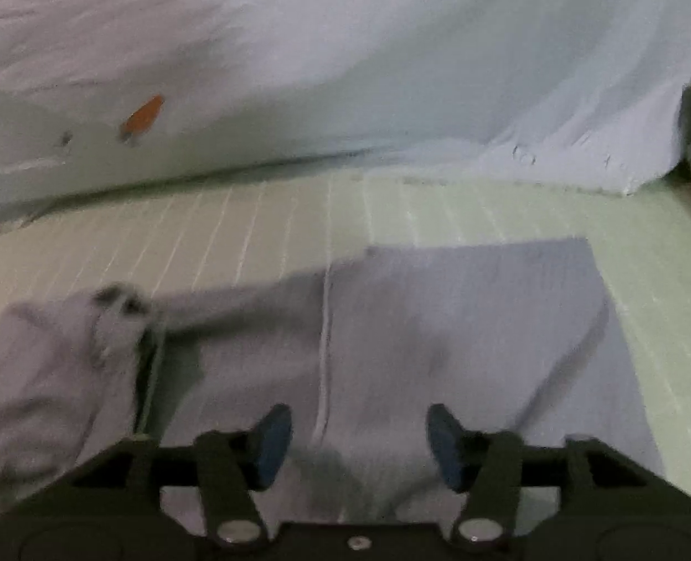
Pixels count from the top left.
Quick one: point column 375, row 169 nearer the lens than point column 53, row 432? Reply YES or NO.
NO

I want the depth gap: how far behind point column 431, row 315 is point column 514, row 146 in cm? Reply in plain English.
The offset in depth of point column 514, row 146 relative to point column 431, row 315 is 17.0 cm.

Depth of point column 239, row 105 from the viewer in cm? Reply in plain English.
Point column 239, row 105 has a depth from the camera of 41.0 cm.

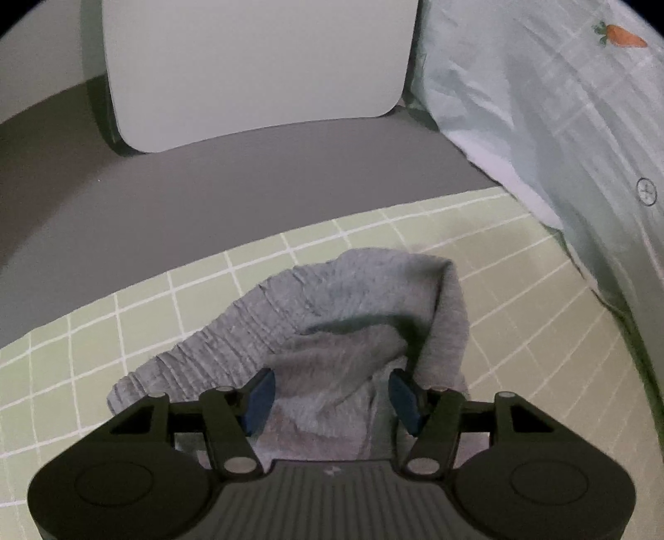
Quick one: point column 75, row 315 nearer the lens than point column 202, row 141? Reply YES or NO.
YES

I want the depth gap: how far behind point column 93, row 384 is point column 225, row 83 in cm? Reply in plain English.
The offset in depth of point column 225, row 83 relative to point column 93, row 384 is 11.3 cm.

Depth of point column 279, row 74 from the viewer in cm? Reply in plain English.
Point column 279, row 74 has a depth from the camera of 29.5 cm.

